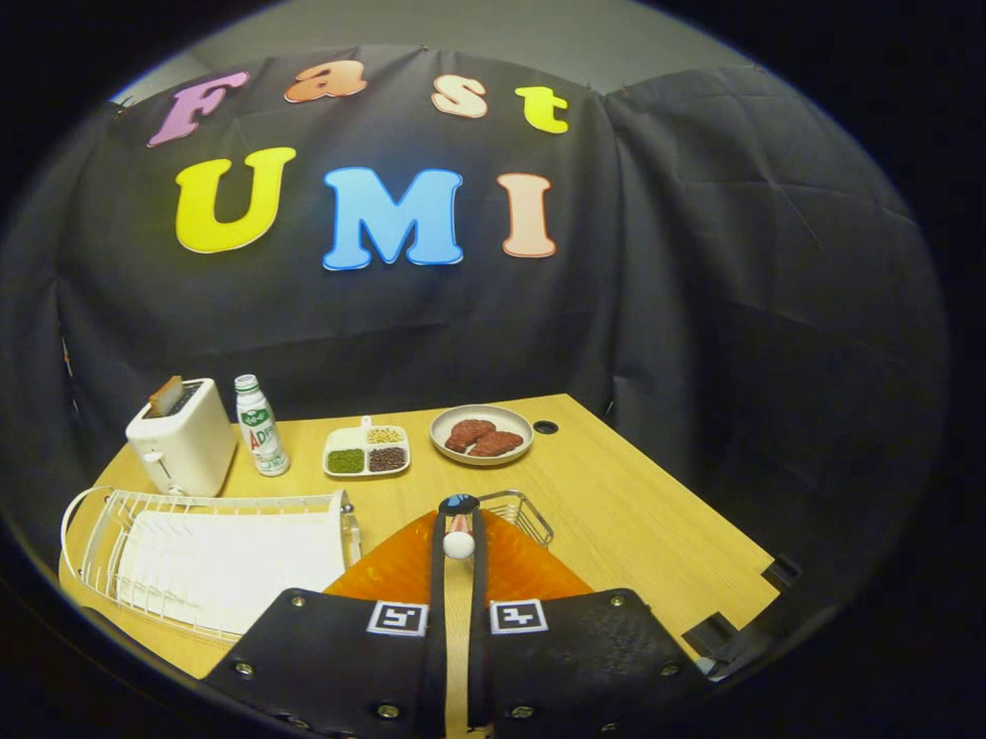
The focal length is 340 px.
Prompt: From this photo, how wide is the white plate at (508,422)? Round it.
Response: 19 cm

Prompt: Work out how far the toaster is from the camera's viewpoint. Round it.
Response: 34 cm

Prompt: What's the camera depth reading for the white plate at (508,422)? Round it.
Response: 65 cm

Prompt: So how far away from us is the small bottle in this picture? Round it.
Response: 46 cm

